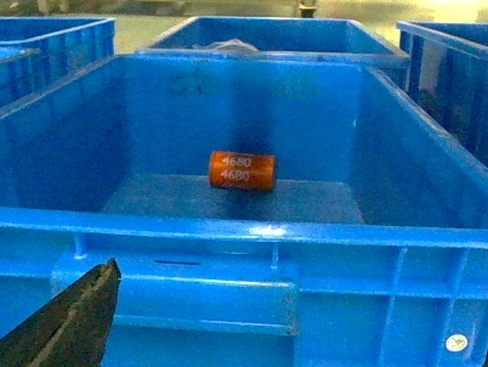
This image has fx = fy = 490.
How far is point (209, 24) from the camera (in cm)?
101.0
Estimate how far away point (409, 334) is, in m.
0.221
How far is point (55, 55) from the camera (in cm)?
78.1
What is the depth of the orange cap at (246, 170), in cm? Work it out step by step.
Actual size ≈ 8.0 cm
Endpoints: (209, 168), (274, 173)
Apparent size = √((274 - 209)² + (173 - 168)²) = 65 px
Depth = focal length × actual size / apparent size = 490 × 8.0 / 65 = 60.3 cm
